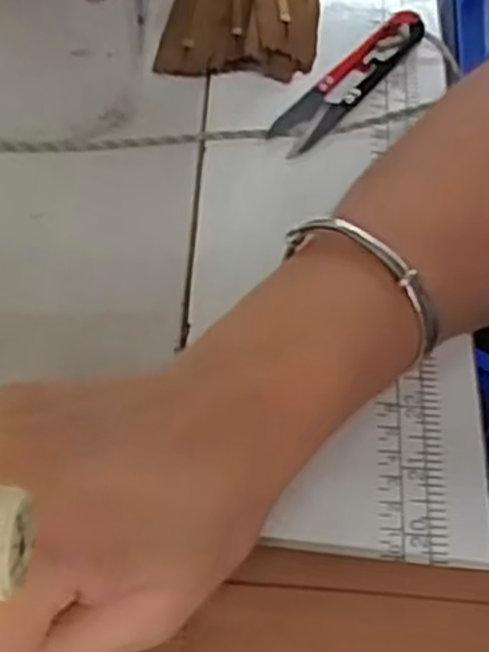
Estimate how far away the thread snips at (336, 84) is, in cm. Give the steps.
Endpoints: (270, 140), (414, 12)
Real size: about 8.9 cm
Size in pixels = sqrt((414 - 270)^2 + (140 - 12)^2) = 193 px
Focal length: about 850 px
Distance = focal length * real size / size in pixels = 850 * 8.9 / 193 = 39.2 cm
